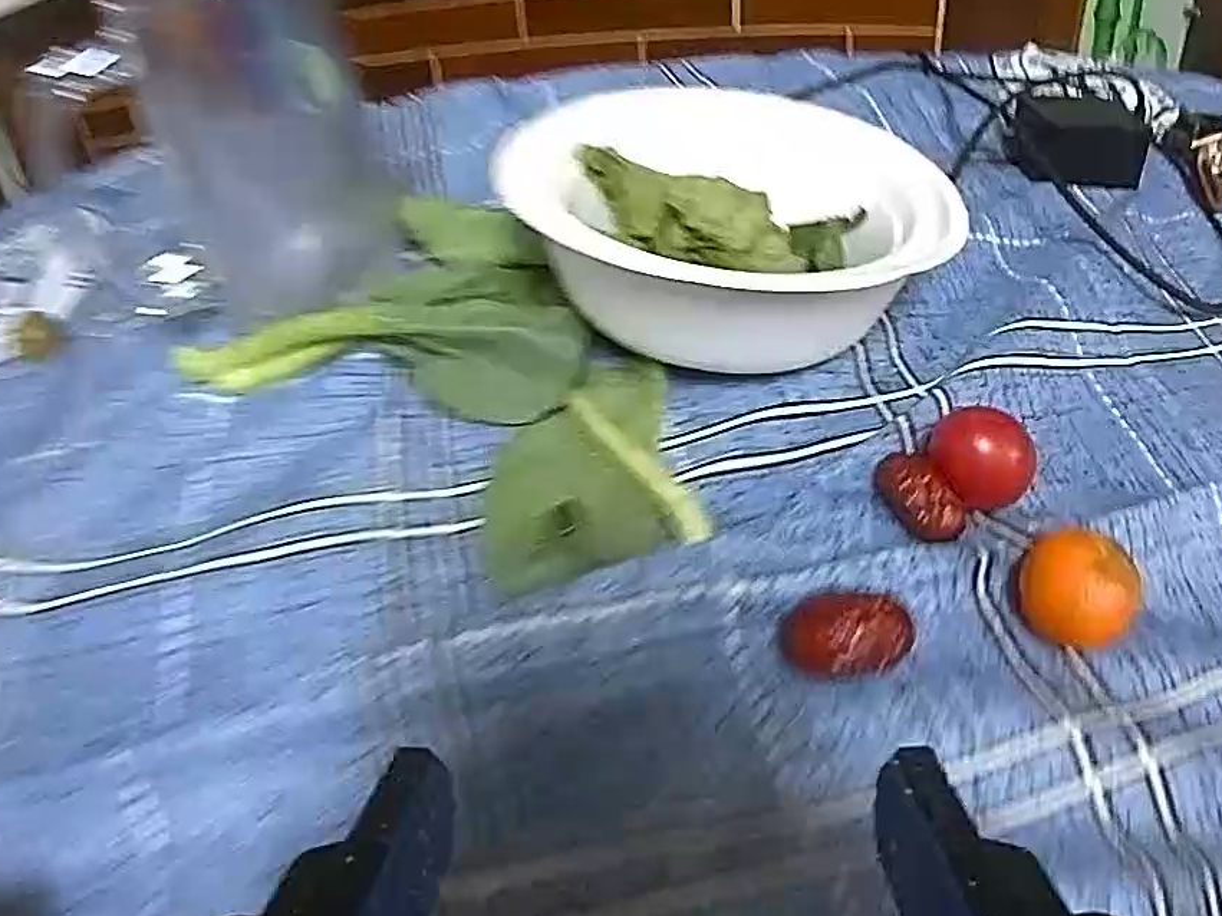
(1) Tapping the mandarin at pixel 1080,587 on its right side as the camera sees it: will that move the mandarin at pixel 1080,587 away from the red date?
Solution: no
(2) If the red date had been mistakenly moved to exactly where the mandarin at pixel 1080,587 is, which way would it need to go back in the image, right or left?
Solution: left
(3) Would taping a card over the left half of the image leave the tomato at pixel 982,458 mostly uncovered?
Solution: yes
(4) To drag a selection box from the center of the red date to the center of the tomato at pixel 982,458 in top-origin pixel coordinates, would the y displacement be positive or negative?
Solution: negative
